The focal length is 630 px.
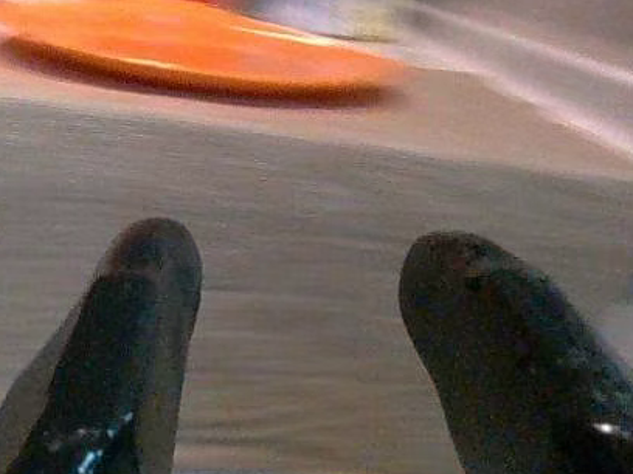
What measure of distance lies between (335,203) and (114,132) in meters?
0.097

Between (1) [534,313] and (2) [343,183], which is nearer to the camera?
(1) [534,313]

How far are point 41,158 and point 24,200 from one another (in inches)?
0.83

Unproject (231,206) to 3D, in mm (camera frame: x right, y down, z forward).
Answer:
(-36, -13, 265)

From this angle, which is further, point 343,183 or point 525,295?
point 343,183

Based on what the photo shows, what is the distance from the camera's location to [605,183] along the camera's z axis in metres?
0.281

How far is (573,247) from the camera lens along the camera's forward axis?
0.956 ft

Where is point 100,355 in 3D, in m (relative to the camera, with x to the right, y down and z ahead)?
(-0.022, 0.012, 0.061)

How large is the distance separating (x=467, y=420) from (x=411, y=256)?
28mm

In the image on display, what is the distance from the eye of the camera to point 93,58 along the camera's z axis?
25.8cm

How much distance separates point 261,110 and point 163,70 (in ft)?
0.150

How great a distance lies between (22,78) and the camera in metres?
0.255

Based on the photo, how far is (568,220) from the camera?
28.6 cm

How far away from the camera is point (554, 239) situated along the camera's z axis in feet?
0.948

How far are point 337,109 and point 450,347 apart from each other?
0.727 ft

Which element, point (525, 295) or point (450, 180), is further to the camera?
point (450, 180)

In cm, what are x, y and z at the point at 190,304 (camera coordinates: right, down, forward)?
(-1.8, 1.0, 9.0)

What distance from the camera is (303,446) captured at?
34.4 cm

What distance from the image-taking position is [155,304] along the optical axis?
6.9 cm

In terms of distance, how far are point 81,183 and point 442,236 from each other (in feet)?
0.641

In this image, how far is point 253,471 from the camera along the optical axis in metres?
0.356
